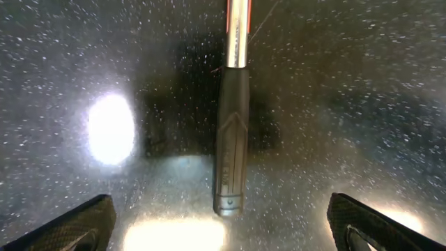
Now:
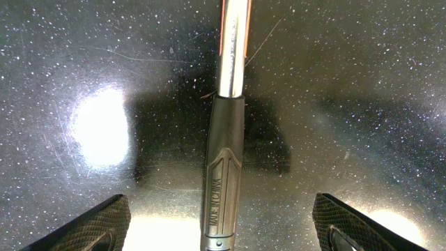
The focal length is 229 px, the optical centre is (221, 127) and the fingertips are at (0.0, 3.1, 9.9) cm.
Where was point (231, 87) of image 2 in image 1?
[237, 58]
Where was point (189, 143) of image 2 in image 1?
[202, 113]
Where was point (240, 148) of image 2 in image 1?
[246, 114]
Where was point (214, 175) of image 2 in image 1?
[224, 138]
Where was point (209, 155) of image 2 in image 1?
[219, 121]
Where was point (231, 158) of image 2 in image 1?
[238, 122]
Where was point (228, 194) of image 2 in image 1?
[237, 156]
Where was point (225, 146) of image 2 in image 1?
[233, 111]
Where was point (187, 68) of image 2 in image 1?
[198, 46]
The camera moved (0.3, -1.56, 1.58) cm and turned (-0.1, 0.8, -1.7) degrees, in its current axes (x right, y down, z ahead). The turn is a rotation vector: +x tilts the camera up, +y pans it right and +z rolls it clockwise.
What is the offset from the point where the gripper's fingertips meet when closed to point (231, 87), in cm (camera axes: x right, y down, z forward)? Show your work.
Same point in image 1: (237, 58)
Lens distortion: small
With the camera's turn undone = (237, 58) rotated by (0.1, -0.8, 1.7) degrees = (236, 58)
Parallax in y = 58 - 87 = -29 px
Pixels from centre = 58 - 127 = -69 px
Depth = (focal length * move down - pixels from centre * move ahead) / parallax = (229 * (-1.56) - (-69) * 1.58) / (-29) = (-357.24 - (-109.02)) / (-29) = -248.22 / (-29) = 8.6 cm
Right of the camera = (x - centre x) * depth / focal length = (231 - 221) * 8.6 / 229 = 0.4 cm
Down from the camera = (y - centre y) * depth / focal length = (87 - 127) * 8.6 / 229 = -1.5 cm
Offset = (right, down, depth) - fingertips = (0.4, -1.5, 8.6) - (0.0, 3.1, 9.9) = (0.4, -4.6, -1.3) cm
Is that point where the fingertips would close? no
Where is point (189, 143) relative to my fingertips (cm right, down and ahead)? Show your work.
Same point in image 1: (202, 113)
Lens distortion: small
With the camera's turn undone = (202, 113) rotated by (0.1, -0.8, 1.7) degrees = (199, 112)
Parallax in y = 112 - 143 = -31 px
Pixels from centre = 112 - 127 = -15 px
Depth = (focal length * move down - pixels from centre * move ahead) / parallax = (229 * (-1.56) - (-15) * 1.58) / (-31) = (-357.24 - (-23.7)) / (-31) = -333.54 / (-31) = 10.8 cm
Right of the camera = (x - centre x) * depth / focal length = (189 - 221) * 10.8 / 229 = -1.5 cm
Down from the camera = (y - centre y) * depth / focal length = (143 - 127) * 10.8 / 229 = 0.8 cm
Offset = (right, down, depth) - fingertips = (-1.5, 0.8, 10.8) - (0.0, 3.1, 9.9) = (-1.5, -2.3, 0.9) cm
Is that point where the fingertips would close? no
